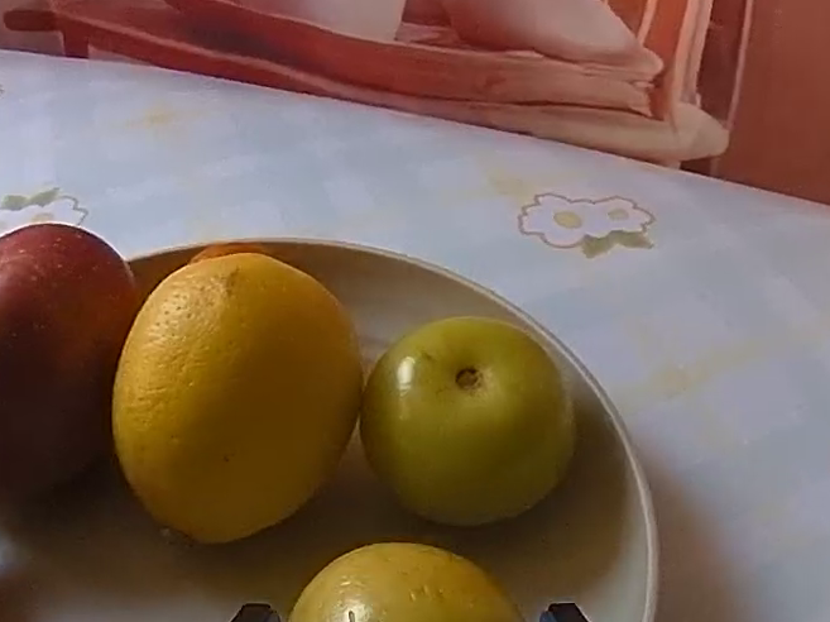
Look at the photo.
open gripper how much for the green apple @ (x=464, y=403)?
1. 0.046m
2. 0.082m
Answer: 1. 0.046m
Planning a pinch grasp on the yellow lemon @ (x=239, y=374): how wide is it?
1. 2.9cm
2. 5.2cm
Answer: 2. 5.2cm
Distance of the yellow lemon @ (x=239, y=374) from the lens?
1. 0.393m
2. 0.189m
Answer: 2. 0.189m
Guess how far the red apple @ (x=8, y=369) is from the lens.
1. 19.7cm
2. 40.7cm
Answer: 1. 19.7cm
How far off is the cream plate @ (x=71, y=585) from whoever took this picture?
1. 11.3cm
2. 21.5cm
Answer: 2. 21.5cm
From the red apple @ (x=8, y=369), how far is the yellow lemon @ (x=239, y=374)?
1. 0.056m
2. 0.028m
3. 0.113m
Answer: 1. 0.056m
